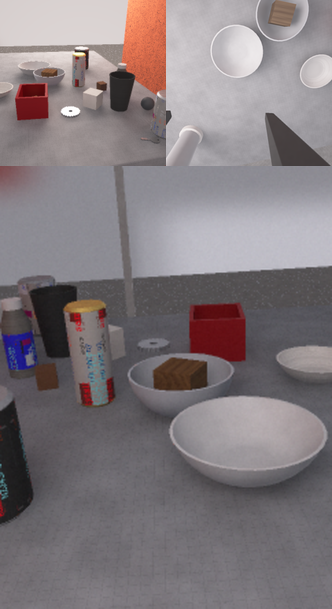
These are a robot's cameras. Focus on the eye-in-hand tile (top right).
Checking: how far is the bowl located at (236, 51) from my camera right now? 40.1 cm.
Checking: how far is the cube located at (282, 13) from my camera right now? 31.6 cm.
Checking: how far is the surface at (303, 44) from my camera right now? 40.3 cm.
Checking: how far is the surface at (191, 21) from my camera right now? 36.9 cm.
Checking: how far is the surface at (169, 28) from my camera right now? 37.4 cm.
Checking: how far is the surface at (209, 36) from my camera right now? 38.6 cm.
